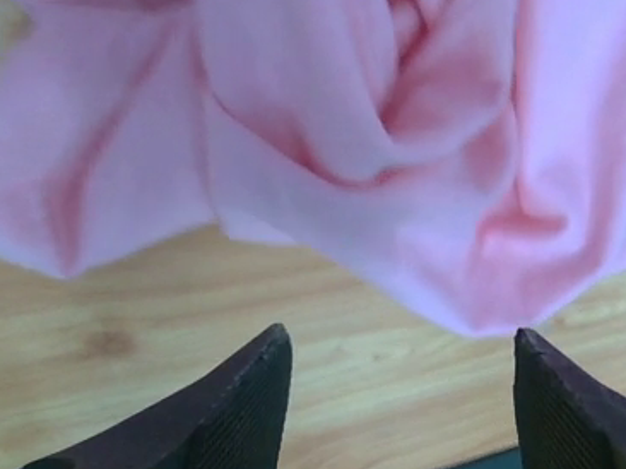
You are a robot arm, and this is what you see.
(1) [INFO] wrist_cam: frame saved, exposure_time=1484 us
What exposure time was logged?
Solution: 1484 us
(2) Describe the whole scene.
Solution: A rumpled piece of pink fabric fills the upper part of the view, resting on a pale surface with wood grain. Two black, ridged gripper fingers reach in from the bottom left and bottom right. A bit of dark green shows at the bottom edge.
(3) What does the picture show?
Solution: A crumpled pink cloth lies on a light wood-grain surface, with two dark gripper fingers at the bottom of the view.
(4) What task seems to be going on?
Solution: Probably picking up or folding cloth
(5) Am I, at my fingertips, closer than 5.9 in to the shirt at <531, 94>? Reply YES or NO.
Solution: YES
